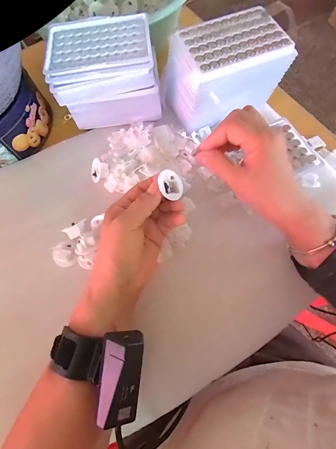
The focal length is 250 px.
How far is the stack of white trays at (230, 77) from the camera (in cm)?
33.3
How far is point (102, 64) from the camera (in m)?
0.300
